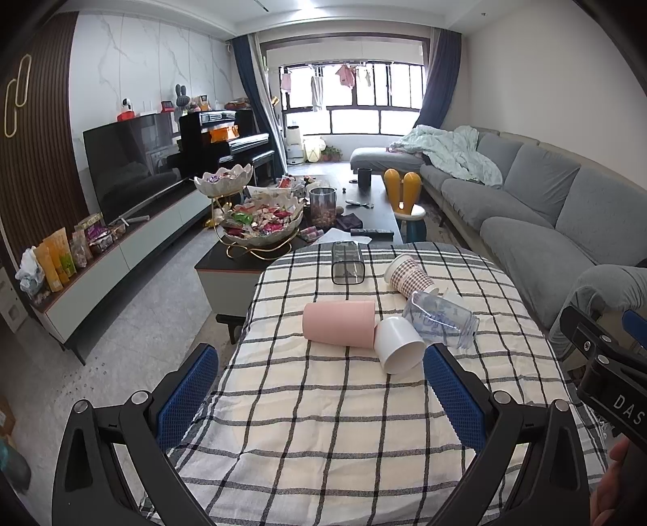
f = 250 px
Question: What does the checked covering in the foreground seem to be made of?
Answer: Woven fabric

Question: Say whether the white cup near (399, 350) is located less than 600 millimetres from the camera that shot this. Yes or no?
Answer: Yes.

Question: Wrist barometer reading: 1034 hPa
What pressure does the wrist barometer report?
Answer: 1034 hPa

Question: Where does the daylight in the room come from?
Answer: The window at the back

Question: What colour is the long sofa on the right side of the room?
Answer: Grey

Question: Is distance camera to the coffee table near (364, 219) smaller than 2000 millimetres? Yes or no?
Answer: Yes.

